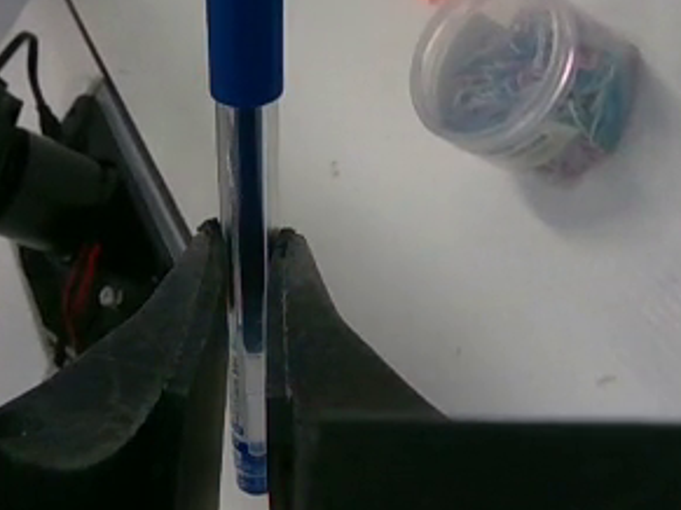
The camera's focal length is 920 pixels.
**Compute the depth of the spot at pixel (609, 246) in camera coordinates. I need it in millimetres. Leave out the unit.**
302

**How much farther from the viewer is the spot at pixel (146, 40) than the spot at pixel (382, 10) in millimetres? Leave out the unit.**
165

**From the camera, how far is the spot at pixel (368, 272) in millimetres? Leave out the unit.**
375

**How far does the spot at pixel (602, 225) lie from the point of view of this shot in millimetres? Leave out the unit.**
306

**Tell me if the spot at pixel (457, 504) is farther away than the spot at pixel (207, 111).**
no

